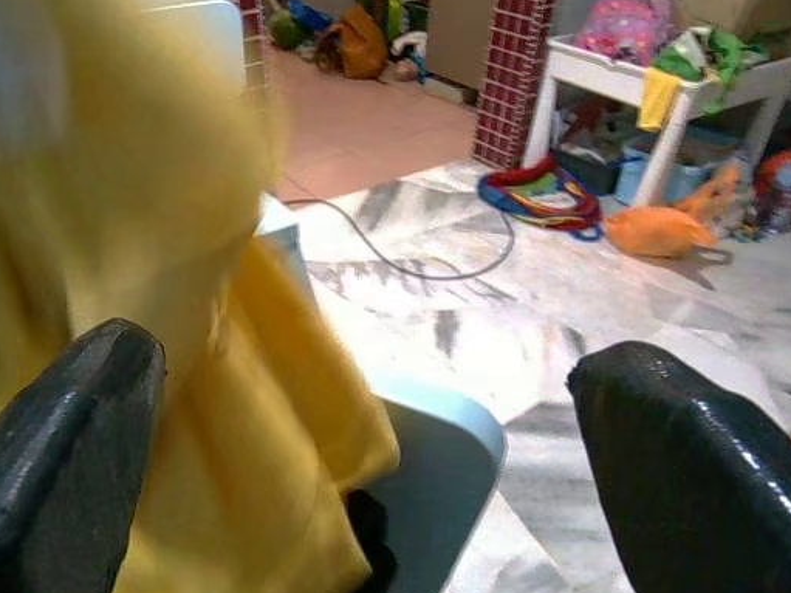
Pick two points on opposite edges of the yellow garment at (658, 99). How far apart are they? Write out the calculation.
True span: about 12.9 cm
Opposite edges: (653, 131), (663, 72)
Span in the image = sqrt((663 - 653)^2 + (131 - 72)^2) = 60 px
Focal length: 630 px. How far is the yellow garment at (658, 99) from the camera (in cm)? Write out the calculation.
Distance = focal length * true span / span in the image = 630 * 12.9 / 60 = 135.4 cm
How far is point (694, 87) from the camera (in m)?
1.388
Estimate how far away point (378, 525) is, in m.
0.317
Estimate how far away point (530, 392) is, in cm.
120.8
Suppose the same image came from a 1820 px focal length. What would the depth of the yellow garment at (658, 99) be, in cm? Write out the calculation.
Distance = focal length * true span / span in the image = 1820 * 12.9 / 60 = 391.3 cm
